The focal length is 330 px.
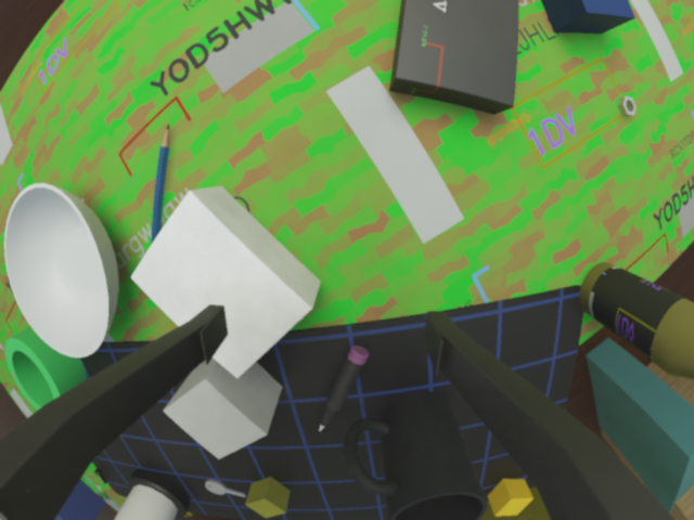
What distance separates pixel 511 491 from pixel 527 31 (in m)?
0.448

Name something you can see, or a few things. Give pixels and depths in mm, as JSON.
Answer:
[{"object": "block", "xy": [268, 497], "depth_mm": 268}, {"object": "pencil", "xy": [159, 185], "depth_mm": 214}, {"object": "box", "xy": [227, 273], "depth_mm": 181}, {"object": "bowl", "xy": [61, 269], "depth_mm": 236}, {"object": "cube", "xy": [225, 406], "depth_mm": 198}, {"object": "bottle", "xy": [642, 316], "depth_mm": 157}]

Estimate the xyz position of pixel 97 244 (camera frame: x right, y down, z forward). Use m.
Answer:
(-0.172, -0.011, 0.181)

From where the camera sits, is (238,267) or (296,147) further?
(296,147)

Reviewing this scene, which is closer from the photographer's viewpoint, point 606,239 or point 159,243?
point 159,243

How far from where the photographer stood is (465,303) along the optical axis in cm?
24.0

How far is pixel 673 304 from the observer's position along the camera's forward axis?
0.446 ft

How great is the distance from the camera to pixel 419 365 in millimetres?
252

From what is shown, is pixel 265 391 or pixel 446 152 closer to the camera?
pixel 446 152

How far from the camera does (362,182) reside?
21.9 centimetres

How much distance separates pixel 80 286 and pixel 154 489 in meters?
0.267

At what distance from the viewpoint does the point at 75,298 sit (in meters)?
0.241

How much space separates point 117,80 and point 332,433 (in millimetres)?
364

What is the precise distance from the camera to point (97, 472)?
0.312 metres

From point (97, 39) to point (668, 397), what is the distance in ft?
5.297

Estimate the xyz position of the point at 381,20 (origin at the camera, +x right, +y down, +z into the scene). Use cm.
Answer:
(2.4, -16.9, 18.8)

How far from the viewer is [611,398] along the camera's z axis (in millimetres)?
1018

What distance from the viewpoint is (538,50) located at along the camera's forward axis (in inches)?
7.37
